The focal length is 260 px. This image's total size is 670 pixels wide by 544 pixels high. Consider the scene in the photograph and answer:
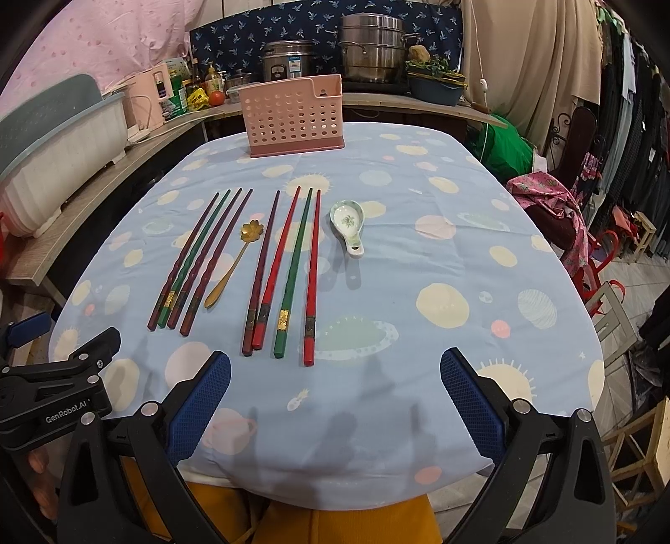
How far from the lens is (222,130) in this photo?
83.6 centimetres

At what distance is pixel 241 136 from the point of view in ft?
1.874

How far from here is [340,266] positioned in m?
0.242

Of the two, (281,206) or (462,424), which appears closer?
(462,424)

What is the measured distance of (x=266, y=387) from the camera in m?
0.168

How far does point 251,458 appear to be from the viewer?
134 mm

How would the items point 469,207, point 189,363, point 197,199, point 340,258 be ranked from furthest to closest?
point 197,199, point 469,207, point 340,258, point 189,363

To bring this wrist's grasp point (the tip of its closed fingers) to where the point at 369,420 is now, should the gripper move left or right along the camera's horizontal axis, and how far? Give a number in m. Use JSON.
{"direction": "right", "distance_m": 0.020}

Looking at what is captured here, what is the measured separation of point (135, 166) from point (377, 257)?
1.758 ft

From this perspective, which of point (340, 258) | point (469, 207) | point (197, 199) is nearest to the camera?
point (340, 258)

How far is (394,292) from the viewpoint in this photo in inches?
8.60

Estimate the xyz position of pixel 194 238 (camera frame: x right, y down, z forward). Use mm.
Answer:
(-176, -53, 284)

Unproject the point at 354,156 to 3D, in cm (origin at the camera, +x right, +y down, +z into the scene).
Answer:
(3.1, -21.6, 41.3)

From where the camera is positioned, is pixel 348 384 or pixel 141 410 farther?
pixel 348 384

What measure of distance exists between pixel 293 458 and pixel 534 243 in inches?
13.54

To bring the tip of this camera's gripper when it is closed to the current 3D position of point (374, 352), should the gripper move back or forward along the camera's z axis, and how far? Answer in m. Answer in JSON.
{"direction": "forward", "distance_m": 0.054}

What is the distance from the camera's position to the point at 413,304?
21.0cm

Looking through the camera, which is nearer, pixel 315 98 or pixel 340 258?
pixel 340 258

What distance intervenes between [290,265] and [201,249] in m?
0.118

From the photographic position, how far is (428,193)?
322 millimetres

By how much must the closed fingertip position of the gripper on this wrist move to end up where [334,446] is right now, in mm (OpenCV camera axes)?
(-3, 68, 11)

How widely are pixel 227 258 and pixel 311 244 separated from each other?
91mm

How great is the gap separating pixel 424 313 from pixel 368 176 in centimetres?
23.9

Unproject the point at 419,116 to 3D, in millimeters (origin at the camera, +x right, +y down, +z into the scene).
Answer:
(308, -616, 790)

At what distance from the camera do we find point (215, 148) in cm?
52.4

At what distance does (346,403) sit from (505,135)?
1178 mm

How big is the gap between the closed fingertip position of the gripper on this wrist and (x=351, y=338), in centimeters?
6.4
